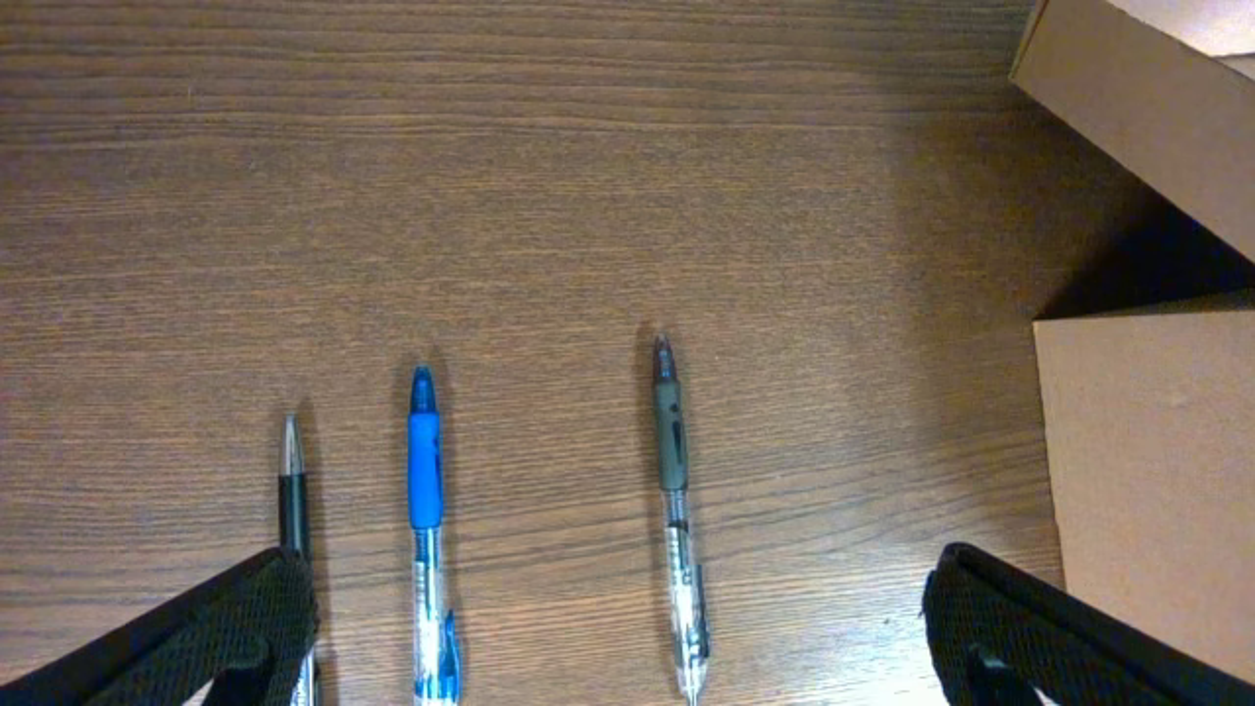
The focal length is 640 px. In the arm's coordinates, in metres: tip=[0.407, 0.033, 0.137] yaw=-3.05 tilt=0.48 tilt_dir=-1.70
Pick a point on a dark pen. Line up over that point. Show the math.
Dark pen: at (295, 508)
Going straight down, the gripper lands at: (583, 447)
Gap right in the picture ~ -0.102 m
Gap up in the picture ~ -0.021 m
Picture right, in the arm's axes = (cos(yaw), sin(yaw)) = (cos(-3.05), sin(-3.05)) = (-0.996, -0.091)
Picture up, in the arm's axes = (-sin(yaw), cos(yaw)) = (0.091, -0.996)
Move = gap right * picture right + gap up * picture up = -0.102 * (-0.996, -0.091) + (-0.021) * (0.091, -0.996) = (0.100, 0.030) m
Goal = tip + move = (0.407, 0.033) + (0.100, 0.030) = (0.507, 0.063) m
Length of the move = sqrt(0.100**2 + 0.030**2) = 0.104 m
Lined up before moving (within 0.02 m)? 0.104 >= 0.02, so no
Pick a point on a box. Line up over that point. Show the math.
Box: at (1134, 67)
Going straight down, the gripper lands at: (583, 447)
Gap right in the picture ~ 0.170 m
Gap up in the picture ~ 0.127 m
Picture right, in the arm's axes = (cos(yaw), sin(yaw)) = (cos(-3.05), sin(-3.05)) = (-0.996, -0.091)
Picture up, in the arm's axes = (-sin(yaw), cos(yaw)) = (0.091, -0.996)
Move = gap right * picture right + gap up * picture up = 0.170 * (-0.996, -0.091) + 0.127 * (0.091, -0.996) = (-0.158, -0.142) m
Goal = tip + move = (0.407, 0.033) + (-0.158, -0.142) = (0.249, -0.109) m
Length of the move = sqrt((-0.158)**2 + (-0.142)**2) = 0.212 m
Lined up before moving (within 0.02 m)? 0.212 >= 0.02, so no
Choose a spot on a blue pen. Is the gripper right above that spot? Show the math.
Blue pen: at (438, 667)
Going straight down, the gripper lands at: (583, 447)
Gap right in the picture ~ -0.052 m
Gap up in the picture ~ -0.080 m
Picture right, in the arm's axes = (cos(yaw), sin(yaw)) = (cos(-3.05), sin(-3.05)) = (-0.996, -0.091)
Picture up, in the arm's axes = (-sin(yaw), cos(yaw)) = (0.091, -0.996)
Move = gap right * picture right + gap up * picture up = -0.052 * (-0.996, -0.091) + (-0.080) * (0.091, -0.996) = (0.045, 0.084) m
Goal = tip + move = (0.407, 0.033) + (0.045, 0.084) = (0.452, 0.117) m
Length of the move = sqrt(0.045**2 + 0.084**2) = 0.095 m
Lined up (within 0.02 m)? 0.095 >= 0.02, so no
